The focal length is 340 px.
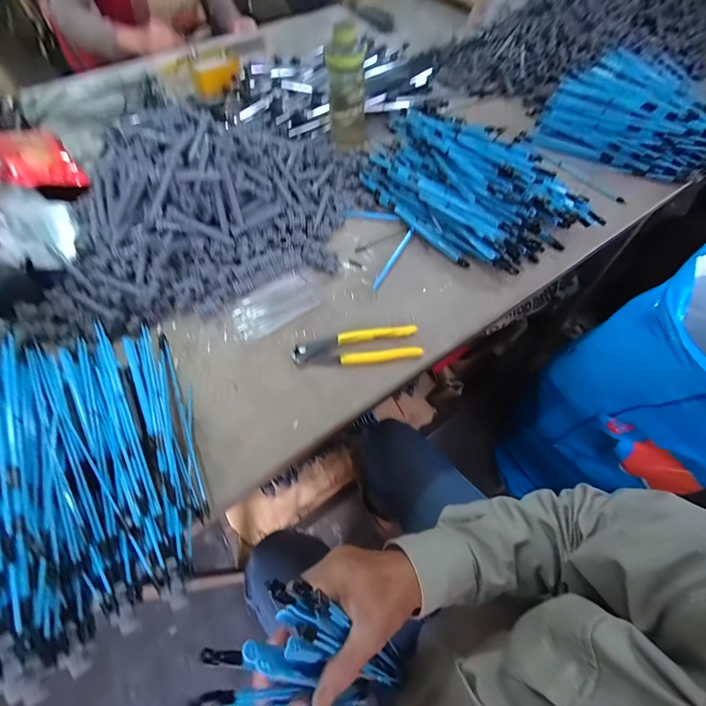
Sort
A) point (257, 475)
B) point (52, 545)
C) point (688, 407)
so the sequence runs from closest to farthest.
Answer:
point (52, 545), point (257, 475), point (688, 407)

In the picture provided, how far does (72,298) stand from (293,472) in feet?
1.982

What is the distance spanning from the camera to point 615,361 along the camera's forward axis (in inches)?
23.03

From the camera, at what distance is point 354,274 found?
20.62 inches

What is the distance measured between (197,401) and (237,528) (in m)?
0.626

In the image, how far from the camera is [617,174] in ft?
2.056

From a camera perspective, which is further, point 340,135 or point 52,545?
point 340,135

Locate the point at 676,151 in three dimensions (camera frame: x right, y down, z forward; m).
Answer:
(0.543, -0.339, 0.572)

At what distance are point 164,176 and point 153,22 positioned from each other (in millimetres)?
909

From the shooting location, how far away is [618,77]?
61.4 cm

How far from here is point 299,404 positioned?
1.394 feet

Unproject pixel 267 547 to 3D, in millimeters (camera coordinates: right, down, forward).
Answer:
(-141, 321, 562)

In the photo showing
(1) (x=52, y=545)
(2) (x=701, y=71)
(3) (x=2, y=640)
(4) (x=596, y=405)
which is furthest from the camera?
(2) (x=701, y=71)

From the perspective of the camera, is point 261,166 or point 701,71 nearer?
point 261,166

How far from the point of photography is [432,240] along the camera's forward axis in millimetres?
540

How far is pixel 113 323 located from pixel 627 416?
820 millimetres

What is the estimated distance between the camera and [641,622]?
226 mm

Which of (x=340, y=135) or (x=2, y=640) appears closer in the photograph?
(x=2, y=640)

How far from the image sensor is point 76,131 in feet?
2.569

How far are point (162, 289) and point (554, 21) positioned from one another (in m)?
1.017

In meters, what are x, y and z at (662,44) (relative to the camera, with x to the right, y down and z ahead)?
(0.682, -0.680, 0.751)

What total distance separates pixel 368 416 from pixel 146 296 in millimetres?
626

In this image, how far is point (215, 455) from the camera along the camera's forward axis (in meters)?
0.388
